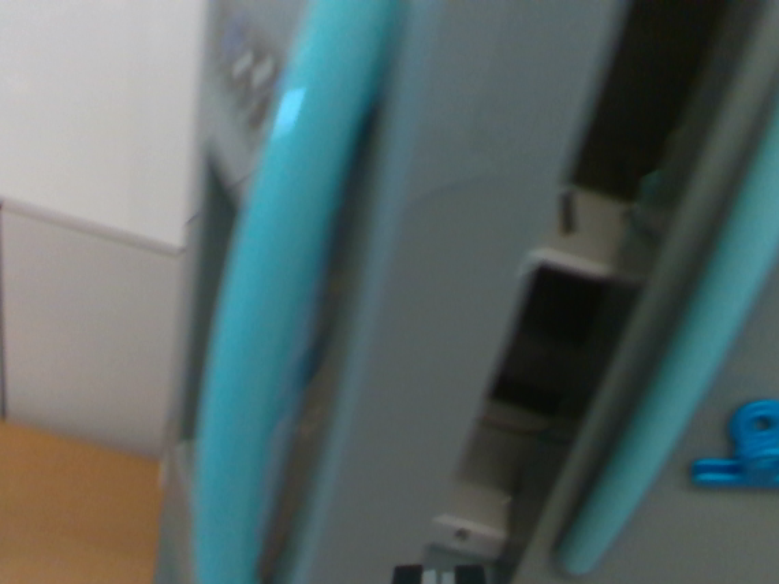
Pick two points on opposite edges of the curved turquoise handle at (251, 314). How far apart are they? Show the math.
True size ~ 2.4 cm
Edges: (218, 307), (310, 328)
Size in pixels = sqrt((310 - 218)**2 + (328 - 307)**2) = 94 px
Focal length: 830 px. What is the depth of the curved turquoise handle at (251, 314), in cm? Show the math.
Distance from the camera = focal length * true size / size in pixels = 830 * 2.4 / 94 = 21.2 cm
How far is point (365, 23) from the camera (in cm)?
17.9
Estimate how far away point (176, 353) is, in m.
0.38
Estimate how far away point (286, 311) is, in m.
0.21
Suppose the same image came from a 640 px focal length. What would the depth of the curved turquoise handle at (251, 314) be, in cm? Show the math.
Distance from the camera = focal length * true size / size in pixels = 640 * 2.4 / 94 = 16.3 cm
